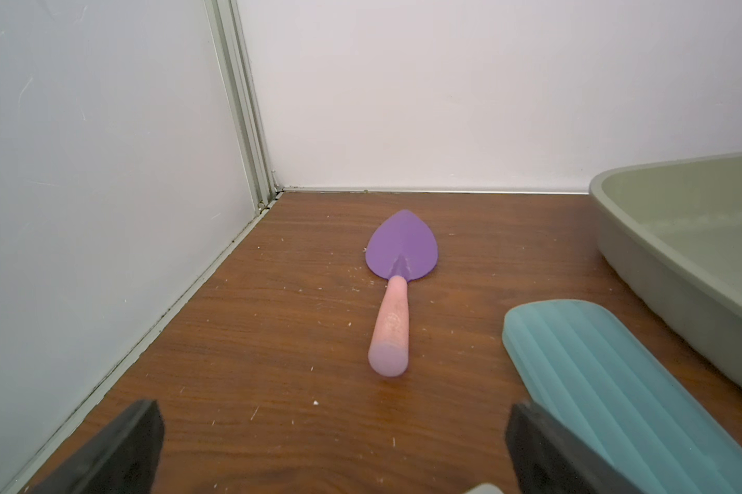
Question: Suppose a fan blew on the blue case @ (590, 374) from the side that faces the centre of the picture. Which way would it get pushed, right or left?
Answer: right

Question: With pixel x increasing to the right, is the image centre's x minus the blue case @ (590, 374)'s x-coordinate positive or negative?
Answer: negative

